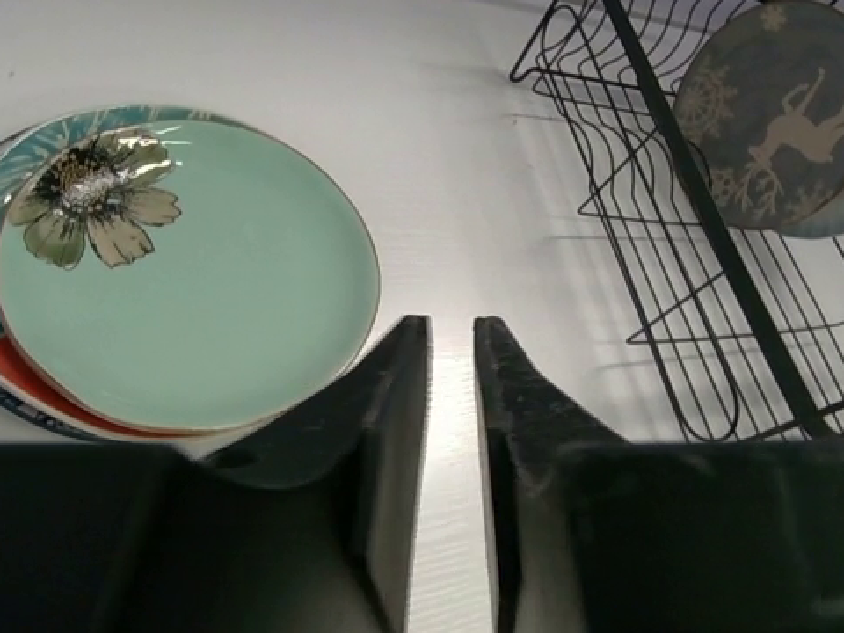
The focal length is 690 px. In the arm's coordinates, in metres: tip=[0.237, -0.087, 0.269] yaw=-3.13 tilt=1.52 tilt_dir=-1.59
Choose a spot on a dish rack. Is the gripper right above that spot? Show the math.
Dish rack: at (779, 338)
Where the gripper would land: (232, 559)
Offset right in the picture ≈ 0.258 m
Offset up in the picture ≈ 0.113 m
Picture right, in the arm's axes = (cos(yaw), sin(yaw)) = (cos(-3.13), sin(-3.13)) = (-1.000, -0.012)
Picture up, in the arm's axes = (-sin(yaw), cos(yaw)) = (0.012, -1.000)
Move = offset right · picture right + offset up · picture up = 0.258 · (-1.000, -0.012) + 0.113 · (0.012, -1.000) = (-0.257, -0.116) m
Goal = tip + move = (0.237, -0.087) + (-0.257, -0.116) = (-0.020, -0.203) m
Length of the move = √((-0.257)² + (-0.116)²) = 0.282 m
Lined up (within 0.02 m)? 0.282 ≥ 0.02, so no
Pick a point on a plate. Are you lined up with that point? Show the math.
Plate: at (185, 273)
Where the gripper would land: (232, 559)
Offset right in the picture ≈ -0.056 m
Offset up in the picture ≈ 0.148 m
Picture right, in the arm's axes = (cos(yaw), sin(yaw)) = (cos(-3.13), sin(-3.13)) = (-1.000, -0.012)
Picture up, in the arm's axes = (-sin(yaw), cos(yaw)) = (0.012, -1.000)
Move = offset right · picture right + offset up · picture up = -0.056 · (-1.000, -0.012) + 0.148 · (0.012, -1.000) = (0.058, -0.147) m
Goal = tip + move = (0.237, -0.087) + (0.058, -0.147) = (0.295, -0.234) m
Length of the move = √(0.058² + (-0.147)²) = 0.158 m
Lined up (within 0.02 m)? 0.158 ≥ 0.02, so no
